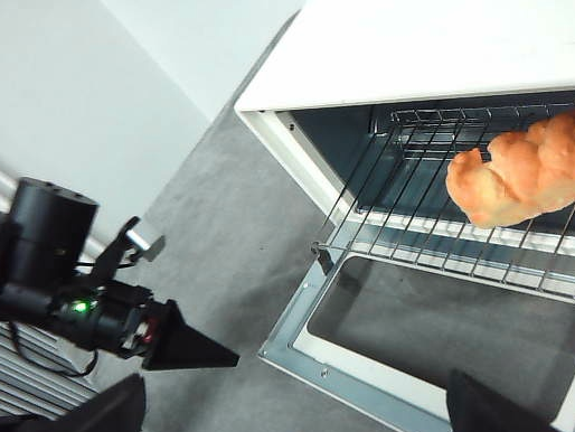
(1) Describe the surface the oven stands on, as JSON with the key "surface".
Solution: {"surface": "grey tabletop"}
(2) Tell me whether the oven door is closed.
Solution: No, it's open.
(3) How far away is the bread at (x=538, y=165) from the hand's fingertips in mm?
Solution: Approximately 254 millimeters.
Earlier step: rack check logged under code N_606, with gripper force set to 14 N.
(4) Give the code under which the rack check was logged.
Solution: N_606
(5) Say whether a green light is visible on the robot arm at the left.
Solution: Yes, a green light is glowing on the arm.
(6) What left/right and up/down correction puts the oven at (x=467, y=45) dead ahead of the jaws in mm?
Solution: 93 millimeters right, 85 millimeters up.
